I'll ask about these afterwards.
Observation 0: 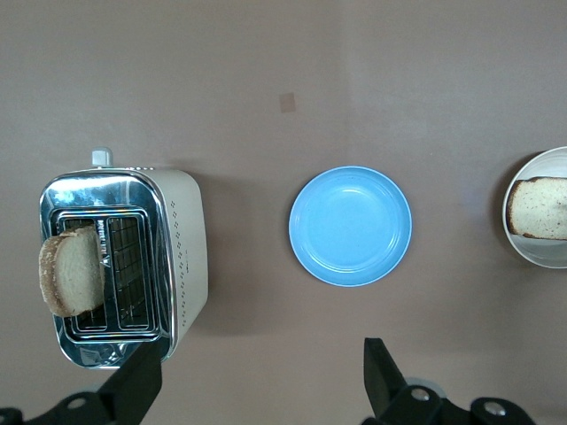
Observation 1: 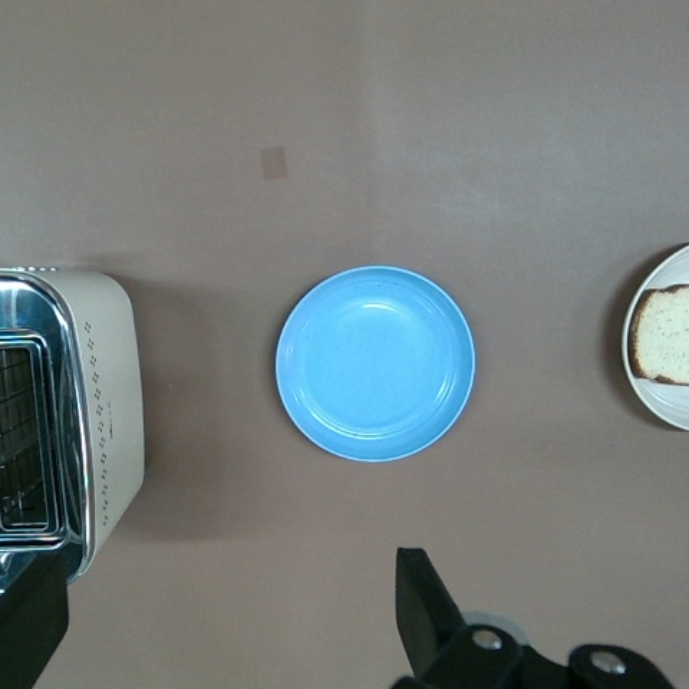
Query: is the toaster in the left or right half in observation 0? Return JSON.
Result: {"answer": "left"}
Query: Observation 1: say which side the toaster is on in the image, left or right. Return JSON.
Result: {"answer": "left"}
